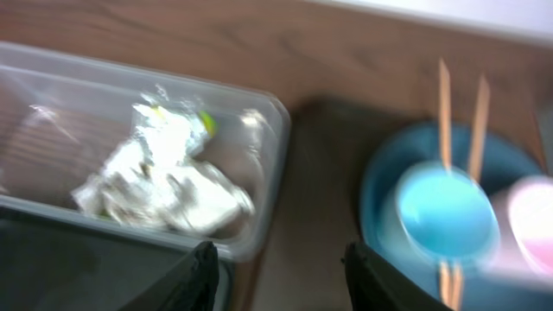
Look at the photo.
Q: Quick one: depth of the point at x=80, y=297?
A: Depth: 10.0 inches.
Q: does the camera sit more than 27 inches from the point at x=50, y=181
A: nope
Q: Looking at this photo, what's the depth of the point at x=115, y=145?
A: The camera is 12.5 inches from the point at x=115, y=145.
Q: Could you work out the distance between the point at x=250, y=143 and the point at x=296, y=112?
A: Estimated: 2.9 inches.
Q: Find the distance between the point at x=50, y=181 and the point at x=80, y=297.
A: ~5.0 inches
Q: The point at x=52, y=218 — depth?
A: Depth: 11.0 inches.
